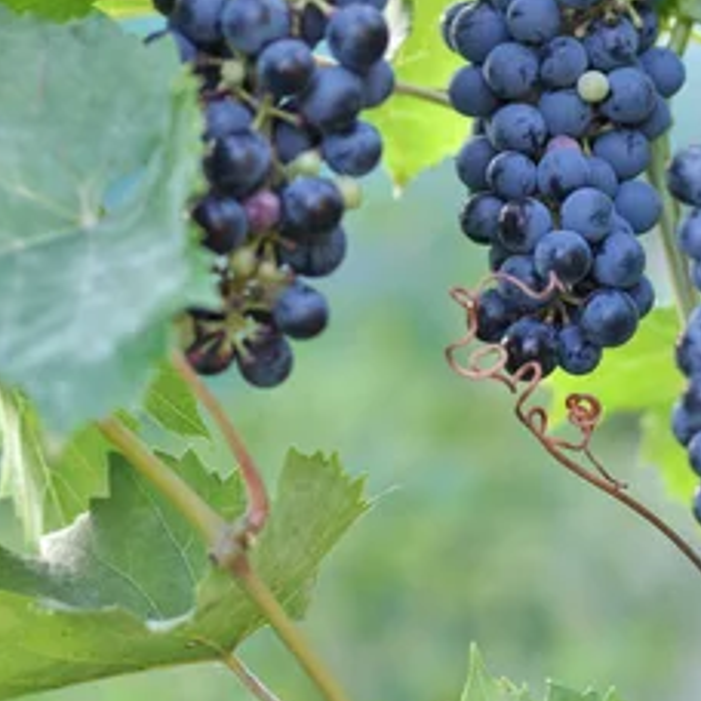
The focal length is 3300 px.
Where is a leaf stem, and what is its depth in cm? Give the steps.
Position in the image: (235, 450)
Endpoints: (179, 355), (262, 527)
Size in the image = √((262 − 179)² + (527 − 355)²) = 191 px
True size ≈ 4.5 cm
Distance from the camera = focal length × true size ÷ size in the image = 3300 × 4.5 ÷ 191 = 77.7 cm
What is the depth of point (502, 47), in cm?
81.0
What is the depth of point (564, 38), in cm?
80.8
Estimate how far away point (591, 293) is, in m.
0.802
